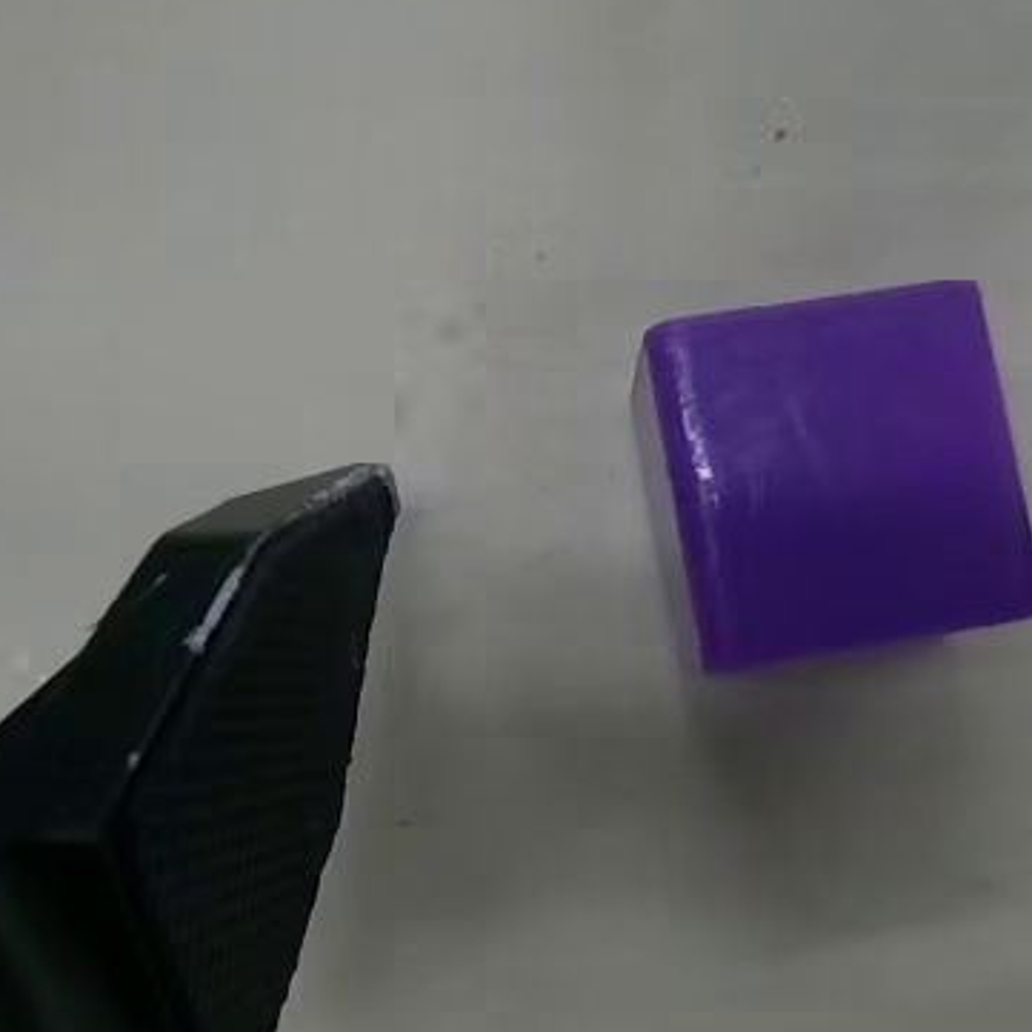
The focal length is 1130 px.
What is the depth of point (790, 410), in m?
0.09
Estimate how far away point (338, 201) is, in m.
0.12
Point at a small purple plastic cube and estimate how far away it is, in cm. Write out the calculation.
Pixel: (841, 475)
Edge pixels: (798, 300), (868, 653)
Size in the image = √((868 - 798)² + (653 - 300)²) = 360 px
Actual size ≈ 2.9 cm
Depth = focal length · actual size / size in the image = 1130 · 2.9 / 360 = 9.1 cm
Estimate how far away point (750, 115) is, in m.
0.12
